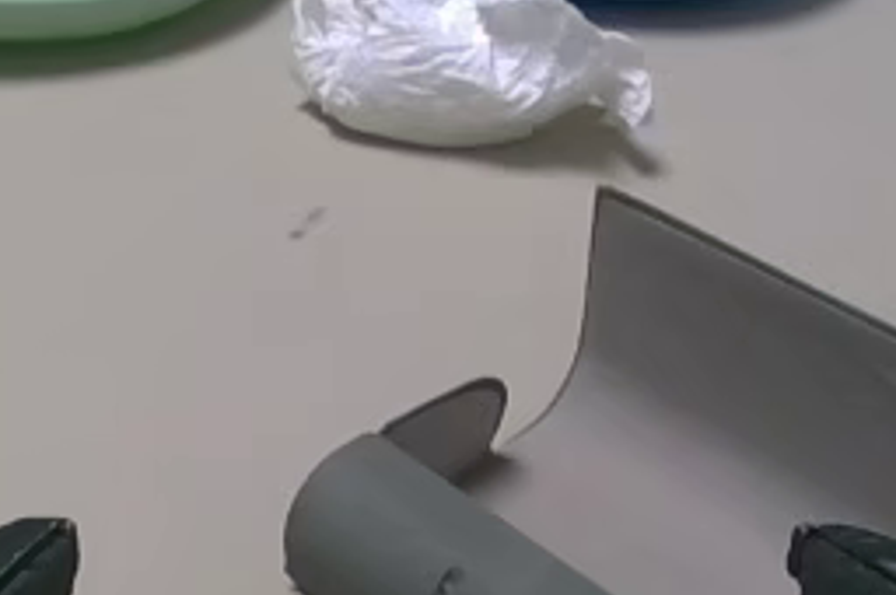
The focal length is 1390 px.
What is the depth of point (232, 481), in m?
0.273
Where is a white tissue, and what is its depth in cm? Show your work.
Location: (467, 54)
Edges: (294, 58), (589, 23)
Apparent size = √((589 - 294)² + (58 - 23)²) = 297 px
Physical size ≈ 8.0 cm
Depth = focal length × physical size / apparent size = 1390 × 8.0 / 297 = 37.4 cm
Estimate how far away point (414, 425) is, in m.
0.255
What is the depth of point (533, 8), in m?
0.360
